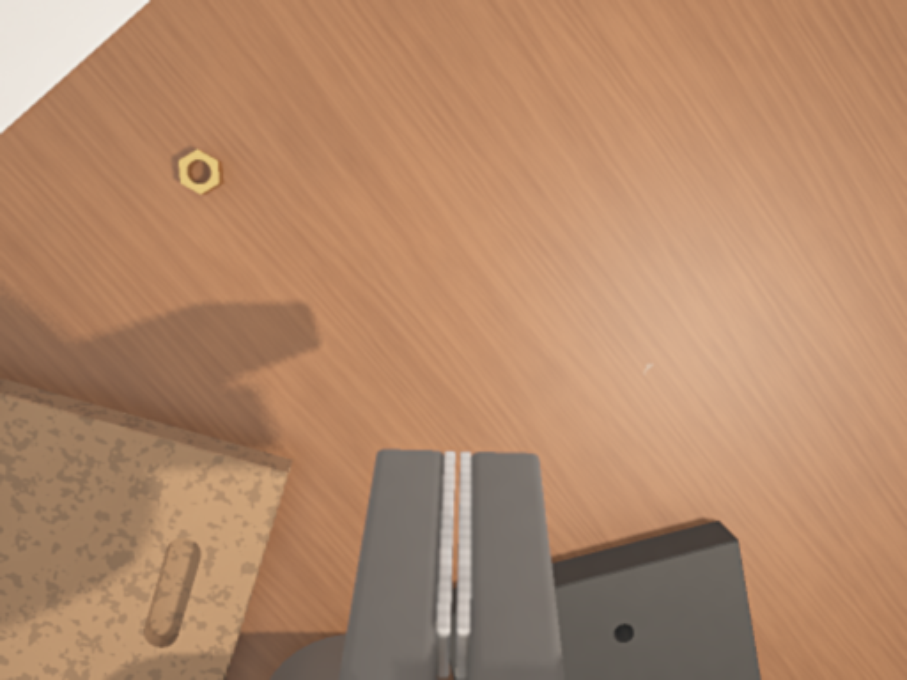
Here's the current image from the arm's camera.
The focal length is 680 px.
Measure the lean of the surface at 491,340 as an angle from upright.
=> 90°
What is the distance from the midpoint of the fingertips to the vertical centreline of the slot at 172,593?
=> 0.095 m
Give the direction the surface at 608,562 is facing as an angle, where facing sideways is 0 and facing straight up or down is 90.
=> 0°
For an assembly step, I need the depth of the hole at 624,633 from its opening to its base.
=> 0.007 m
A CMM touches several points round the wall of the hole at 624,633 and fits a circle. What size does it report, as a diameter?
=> 0.006 m
